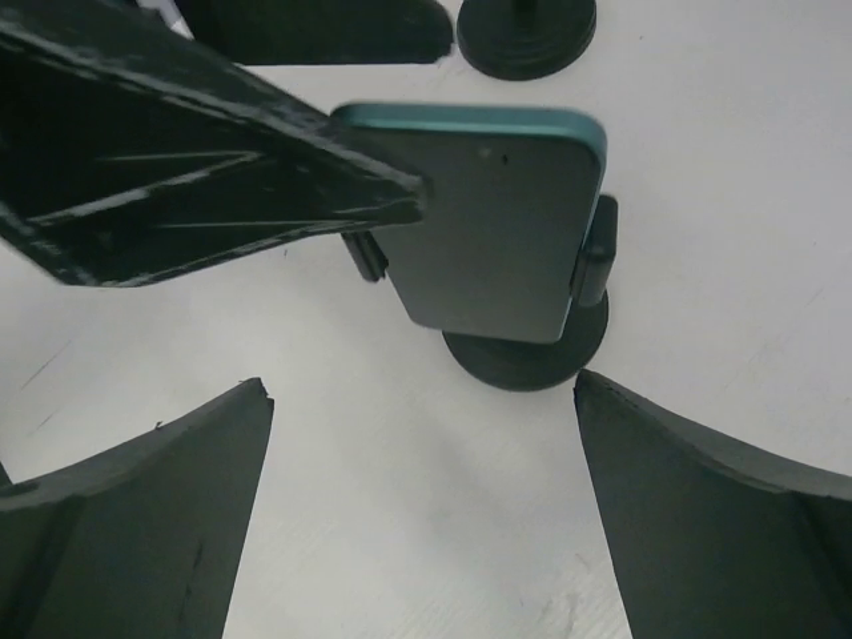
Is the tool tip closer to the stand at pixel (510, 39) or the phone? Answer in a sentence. The closer one is the phone.
